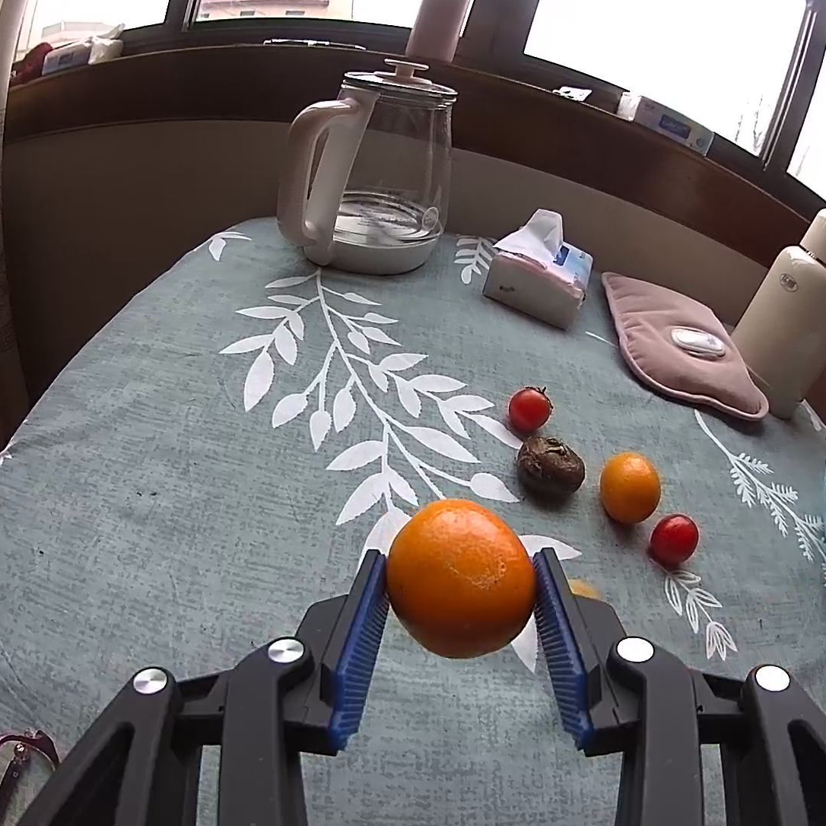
Starting at the pink padded warmer in the picture, which direction, right or left, leads horizontally to the brown shrivelled fruit at (550, 468)?
left
Pulled directly away from the camera, would the brown shrivelled fruit at (550, 468) lead the way ahead of the tissue pack?
no
To crop this photo so the pink padded warmer is cut out but the orange at (462, 578) stays in, which side should be trimmed: left or right?
right
Starting at the camera, which would the arm touch after the longer straight move, the tissue pack or the brown shrivelled fruit at (550, 468)?
the tissue pack
